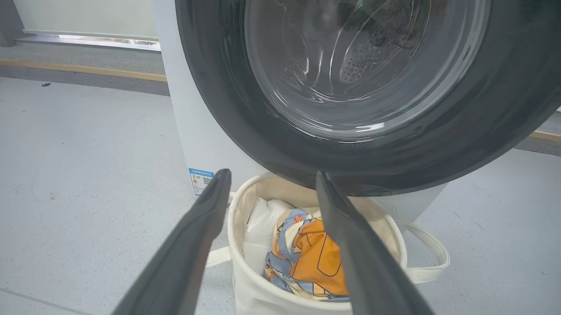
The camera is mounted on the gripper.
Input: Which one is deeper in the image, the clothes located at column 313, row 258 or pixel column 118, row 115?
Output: It's pixel column 118, row 115.
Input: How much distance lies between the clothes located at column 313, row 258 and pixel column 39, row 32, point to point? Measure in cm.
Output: The distance is about 199.9 cm.
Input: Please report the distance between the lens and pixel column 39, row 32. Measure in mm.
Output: I'd say 1240 mm.
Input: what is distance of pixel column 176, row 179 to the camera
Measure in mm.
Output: I'd say 703 mm.
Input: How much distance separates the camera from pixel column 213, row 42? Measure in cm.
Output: 32.1 cm or so.
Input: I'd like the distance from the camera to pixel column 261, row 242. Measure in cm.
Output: Somewhere near 45.6 cm.
